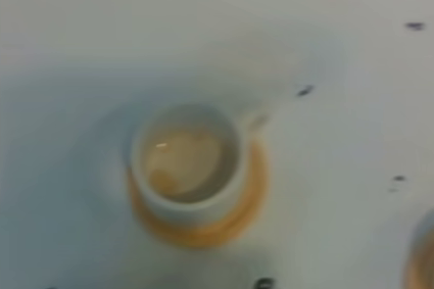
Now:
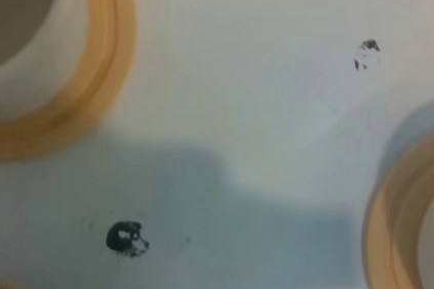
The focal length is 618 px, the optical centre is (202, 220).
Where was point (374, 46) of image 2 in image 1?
[402, 179]
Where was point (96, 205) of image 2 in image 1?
[249, 269]
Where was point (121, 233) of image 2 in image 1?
[262, 284]
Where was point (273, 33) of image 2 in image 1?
[341, 175]
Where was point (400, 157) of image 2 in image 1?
[422, 239]
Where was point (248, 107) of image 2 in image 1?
[330, 214]
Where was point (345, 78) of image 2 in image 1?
[385, 196]
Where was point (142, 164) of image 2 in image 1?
[273, 247]
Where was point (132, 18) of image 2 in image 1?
[265, 172]
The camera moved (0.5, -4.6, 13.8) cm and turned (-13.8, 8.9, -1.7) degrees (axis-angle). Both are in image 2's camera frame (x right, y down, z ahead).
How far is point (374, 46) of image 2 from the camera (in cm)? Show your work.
Same point in image 1: (402, 179)
Lens distortion: small
With the camera's turn undone = (402, 179) rotated by (13.8, -8.9, 1.7) degrees = (310, 33)
Disparity in x = 310 - 374 = -64 px
Pixels from centre = 310 - 202 = 108 px
Depth = (focal length × move right - pixels from centre × move ahead) / disparity = (618 × 0.5 - 108 × 13.8) / (-64) = (309 - 1490.4) / (-64) = -1181.4 / (-64) = 18.5 cm
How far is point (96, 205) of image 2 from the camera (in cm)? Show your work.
Same point in image 1: (249, 269)
Lens distortion: small
With the camera's turn undone = (249, 269) rotated by (13.8, -8.9, 1.7) degrees = (153, 119)
Disparity in y = 119 - 205 = -86 px
Pixels from centre = 119 - 220 = -101 px
Depth = (focal length × move down - pixels from centre × move ahead) / disparity = (618 × (-4.6) - (-101) × 13.8) / (-86) = (-2842.8 - (-1393.8)) / (-86) = -1449 / (-86) = 16.8 cm
